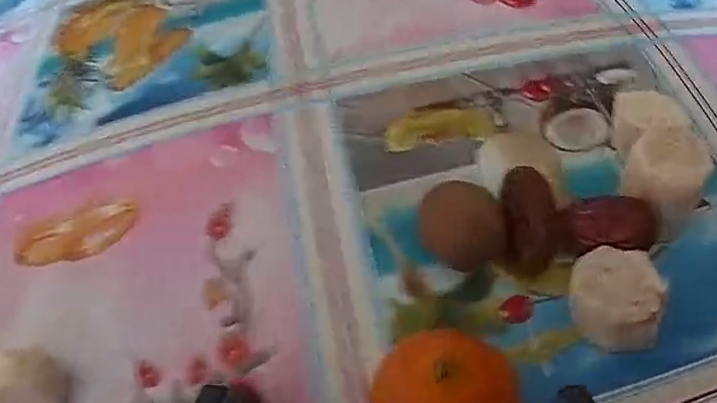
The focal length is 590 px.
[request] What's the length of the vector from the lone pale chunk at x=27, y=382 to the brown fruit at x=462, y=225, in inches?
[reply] 4.8
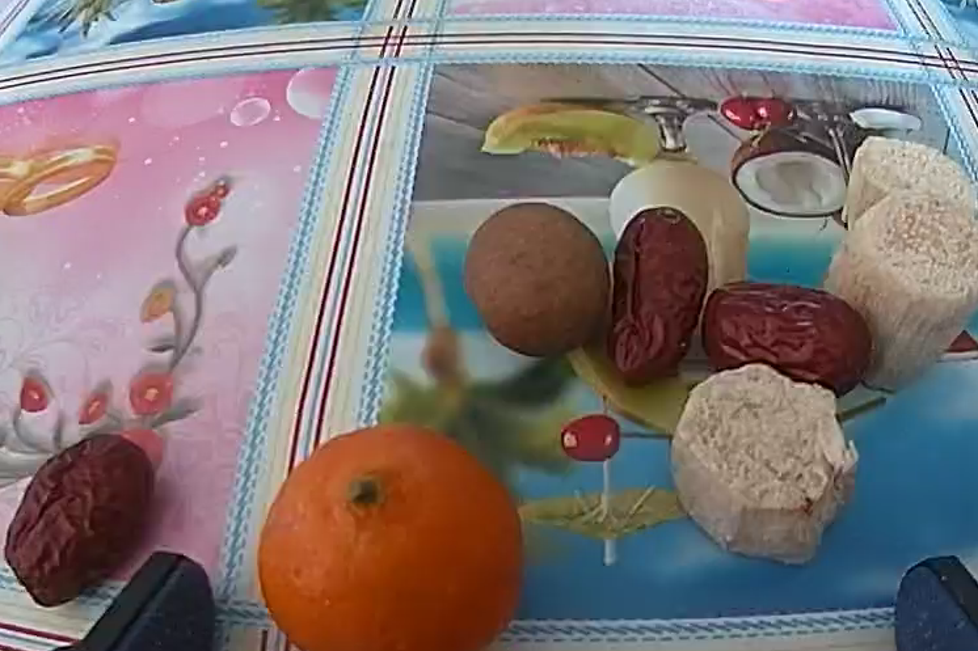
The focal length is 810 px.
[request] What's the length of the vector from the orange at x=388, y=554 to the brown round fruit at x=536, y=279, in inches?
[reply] 2.0
